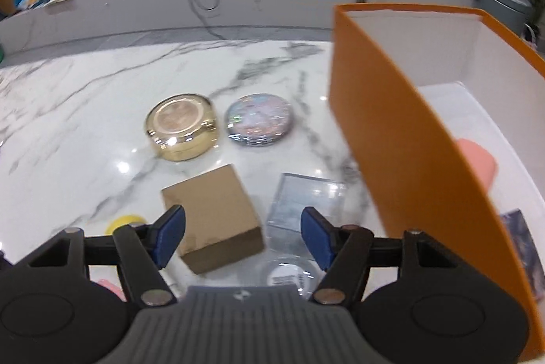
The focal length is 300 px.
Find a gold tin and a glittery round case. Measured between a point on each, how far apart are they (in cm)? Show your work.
Gold tin: pixel (180, 131), depth ≈ 27.7 cm
Glittery round case: pixel (258, 120), depth ≈ 29.6 cm
Offset in the image plane ≈ 7.6 cm
Depth offset = 29.6 - 27.7 = 1.9 cm
Straight-line distance = √(offset in the image plane² + depth offset²) = √(7.6² + 1.9²) = 7.8 cm
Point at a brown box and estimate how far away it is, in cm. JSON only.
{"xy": [213, 217], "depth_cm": 19.3}
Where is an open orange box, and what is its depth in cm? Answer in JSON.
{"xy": [386, 128], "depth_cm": 18.9}
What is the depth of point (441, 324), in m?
0.04
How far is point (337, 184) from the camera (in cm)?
19.8
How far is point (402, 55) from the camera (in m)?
0.28
